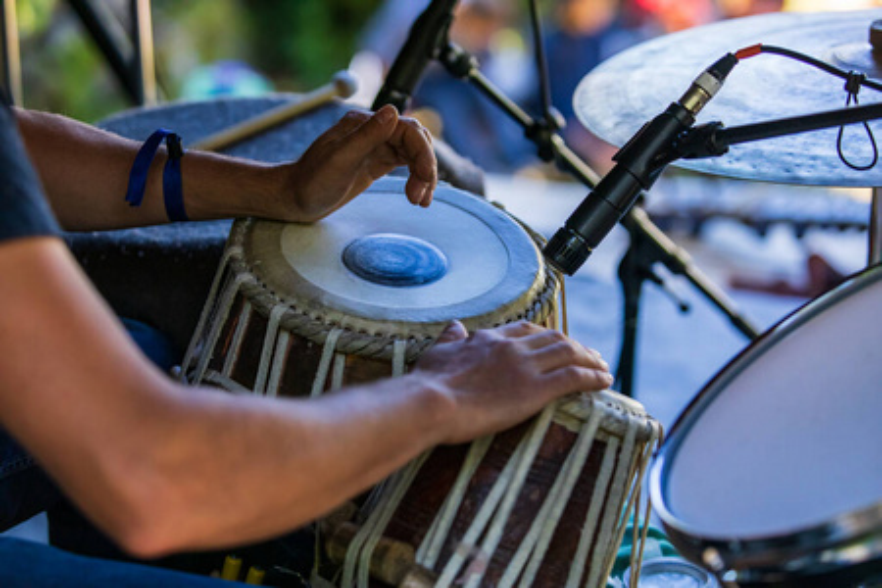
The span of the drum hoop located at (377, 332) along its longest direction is 19.6 cm.
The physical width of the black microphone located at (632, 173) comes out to 3.0 cm.
